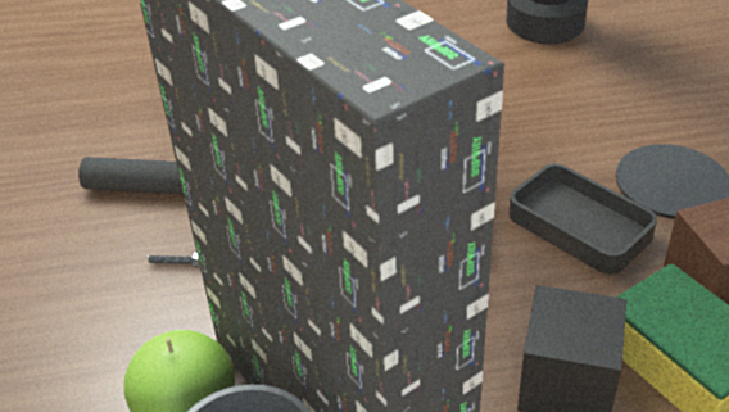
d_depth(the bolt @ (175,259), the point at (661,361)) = 115 mm
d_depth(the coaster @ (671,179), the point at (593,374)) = 191 mm
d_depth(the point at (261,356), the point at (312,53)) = 194 mm
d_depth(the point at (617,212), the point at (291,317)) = 224 mm
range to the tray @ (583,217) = 663 mm
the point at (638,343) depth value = 541 mm
